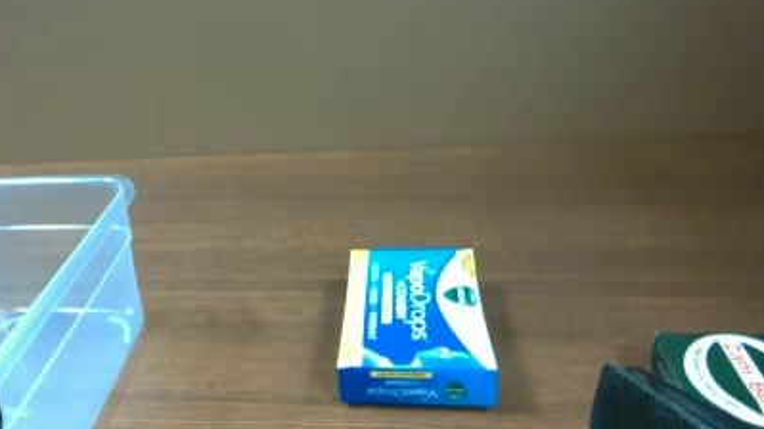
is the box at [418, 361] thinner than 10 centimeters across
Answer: yep
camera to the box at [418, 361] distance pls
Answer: Estimated at 31.8 centimeters.
